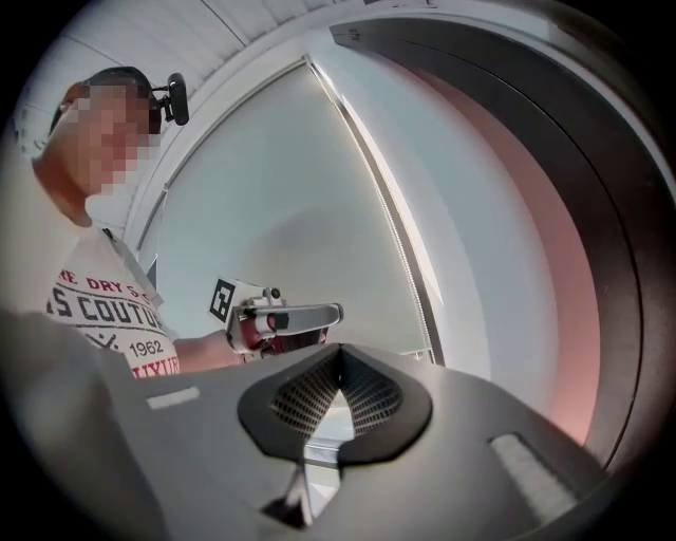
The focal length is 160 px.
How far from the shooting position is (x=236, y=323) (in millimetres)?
165

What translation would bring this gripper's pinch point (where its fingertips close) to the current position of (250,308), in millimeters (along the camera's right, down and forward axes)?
(-109, -2, 75)

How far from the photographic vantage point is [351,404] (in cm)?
8.8

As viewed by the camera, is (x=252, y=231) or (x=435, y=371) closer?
(x=435, y=371)

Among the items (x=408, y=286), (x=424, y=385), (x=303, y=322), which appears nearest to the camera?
(x=424, y=385)

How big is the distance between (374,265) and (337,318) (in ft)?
0.809

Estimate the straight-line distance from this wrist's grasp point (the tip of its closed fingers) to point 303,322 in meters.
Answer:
0.075

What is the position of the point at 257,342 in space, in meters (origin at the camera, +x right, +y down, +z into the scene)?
(-0.107, 0.095, 0.175)

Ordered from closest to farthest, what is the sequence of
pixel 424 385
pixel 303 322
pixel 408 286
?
1. pixel 424 385
2. pixel 303 322
3. pixel 408 286

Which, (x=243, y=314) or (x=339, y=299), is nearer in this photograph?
(x=243, y=314)

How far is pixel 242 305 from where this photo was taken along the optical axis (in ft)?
0.585

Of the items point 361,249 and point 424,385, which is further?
point 361,249

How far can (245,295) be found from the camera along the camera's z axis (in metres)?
0.189

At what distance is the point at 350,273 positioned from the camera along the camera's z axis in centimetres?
41.2

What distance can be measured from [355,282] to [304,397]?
0.345 metres

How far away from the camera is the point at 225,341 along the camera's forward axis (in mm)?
199

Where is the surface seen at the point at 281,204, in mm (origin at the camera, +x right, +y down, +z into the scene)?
(-203, -208, 490)

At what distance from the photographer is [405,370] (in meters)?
0.068

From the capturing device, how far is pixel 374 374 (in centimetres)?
7.1

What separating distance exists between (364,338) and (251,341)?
0.942 ft

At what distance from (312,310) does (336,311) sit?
28mm

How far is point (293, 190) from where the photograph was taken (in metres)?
0.484

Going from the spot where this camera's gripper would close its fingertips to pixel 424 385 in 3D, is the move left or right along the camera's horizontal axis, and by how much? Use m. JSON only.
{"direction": "right", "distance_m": 0.042}

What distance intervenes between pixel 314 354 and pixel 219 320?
172 millimetres

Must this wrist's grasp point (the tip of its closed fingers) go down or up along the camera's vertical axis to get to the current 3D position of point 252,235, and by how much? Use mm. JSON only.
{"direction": "up", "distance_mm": 165}

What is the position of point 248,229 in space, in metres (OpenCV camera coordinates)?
(-0.338, -0.135, 0.518)

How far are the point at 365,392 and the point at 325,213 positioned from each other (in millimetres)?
435
